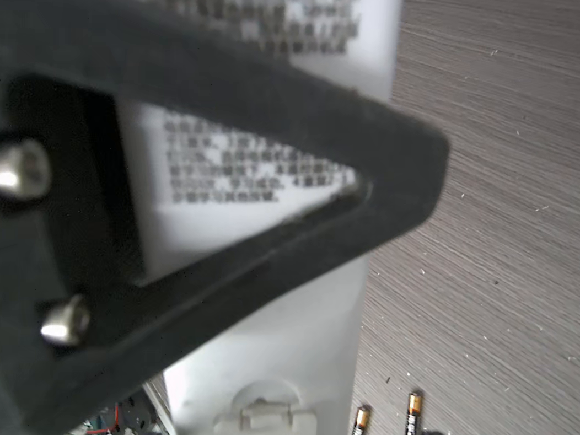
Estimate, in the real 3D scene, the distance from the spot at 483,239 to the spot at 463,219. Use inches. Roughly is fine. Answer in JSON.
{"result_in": 1}
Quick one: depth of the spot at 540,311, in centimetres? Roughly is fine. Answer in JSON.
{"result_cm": 27}
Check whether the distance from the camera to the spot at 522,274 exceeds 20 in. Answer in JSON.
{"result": false}
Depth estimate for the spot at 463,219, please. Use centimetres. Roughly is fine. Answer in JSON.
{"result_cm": 32}
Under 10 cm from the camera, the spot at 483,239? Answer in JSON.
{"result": false}
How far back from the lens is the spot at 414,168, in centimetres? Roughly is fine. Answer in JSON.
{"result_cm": 6}
